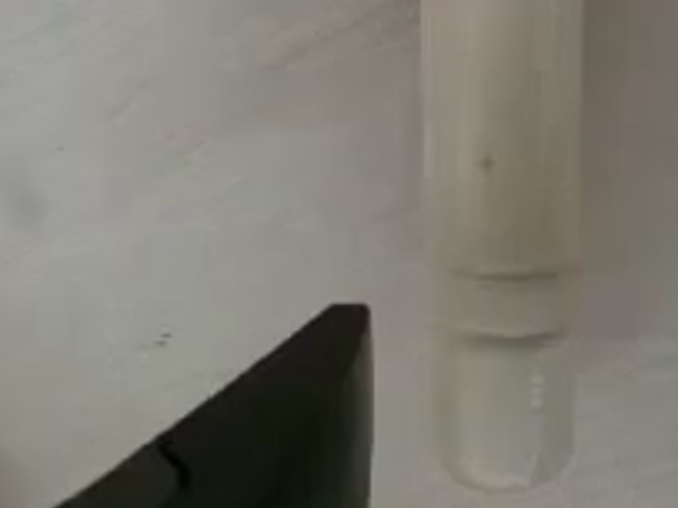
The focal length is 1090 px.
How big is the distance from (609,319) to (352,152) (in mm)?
39

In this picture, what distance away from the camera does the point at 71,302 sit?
6.01 inches

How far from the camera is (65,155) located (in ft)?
0.464

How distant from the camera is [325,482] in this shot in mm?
84

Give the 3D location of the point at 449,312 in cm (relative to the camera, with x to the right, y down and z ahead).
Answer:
(1.3, 0.6, 12.1)

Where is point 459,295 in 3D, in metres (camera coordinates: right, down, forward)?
(0.013, 0.004, 0.120)

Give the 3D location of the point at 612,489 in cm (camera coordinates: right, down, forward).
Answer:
(3.8, 3.2, 15.0)

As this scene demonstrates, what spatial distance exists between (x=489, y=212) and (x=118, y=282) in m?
0.058

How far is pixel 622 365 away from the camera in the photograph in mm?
140

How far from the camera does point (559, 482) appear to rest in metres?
0.152

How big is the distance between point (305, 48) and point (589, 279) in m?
0.046

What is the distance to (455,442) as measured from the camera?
0.126m

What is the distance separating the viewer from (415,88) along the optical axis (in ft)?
0.417

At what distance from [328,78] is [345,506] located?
0.056 metres

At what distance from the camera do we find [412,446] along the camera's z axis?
0.153 metres

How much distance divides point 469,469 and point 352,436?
3.7 centimetres

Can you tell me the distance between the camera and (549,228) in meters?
0.115

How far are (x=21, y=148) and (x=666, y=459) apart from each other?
0.310 feet

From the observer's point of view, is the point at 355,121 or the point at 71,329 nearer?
the point at 355,121
